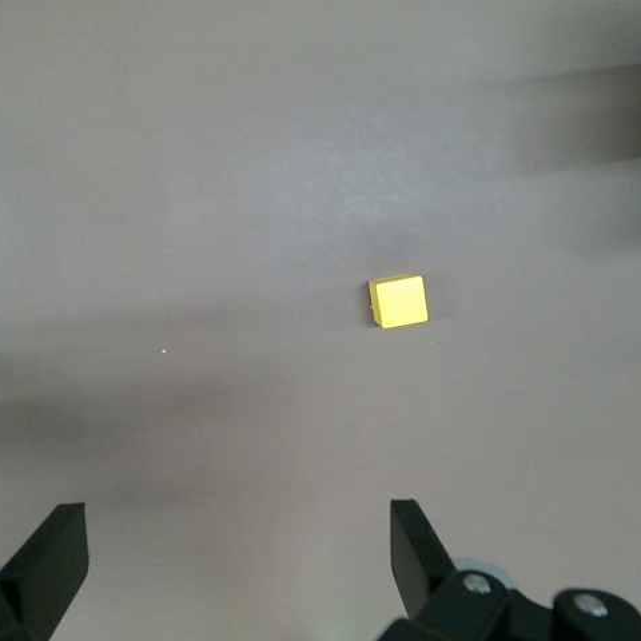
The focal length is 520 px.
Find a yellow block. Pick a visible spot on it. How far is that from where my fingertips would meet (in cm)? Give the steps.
Where the fingertips would meet: pixel (239, 510), depth: about 16.4 cm
Yellow block: pixel (398, 301), depth: about 55.0 cm
Ahead = object depth - fingertip depth = 55.0 - 16.4 = 38.6 cm
Right of the fingertips: about 14.4 cm
Down from the fingertips: about -8.3 cm
Distance = sqrt(ahead^2 + right^2 + down^2) = sqrt(38.6^2 + 14.4^2 + (-8.3)^2) = 42.0 cm
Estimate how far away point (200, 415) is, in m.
0.621
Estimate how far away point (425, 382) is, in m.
0.613
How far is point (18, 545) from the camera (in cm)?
65.0
